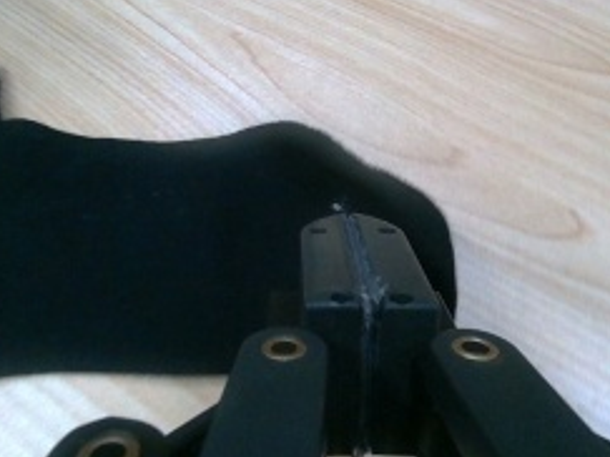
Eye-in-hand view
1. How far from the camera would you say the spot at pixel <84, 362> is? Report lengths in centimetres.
14.9
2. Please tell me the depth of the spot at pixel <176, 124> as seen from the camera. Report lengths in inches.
7.5
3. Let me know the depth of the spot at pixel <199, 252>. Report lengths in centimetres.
16.0
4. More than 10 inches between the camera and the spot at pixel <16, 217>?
No.
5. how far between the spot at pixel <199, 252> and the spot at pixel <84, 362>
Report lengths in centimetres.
4.4
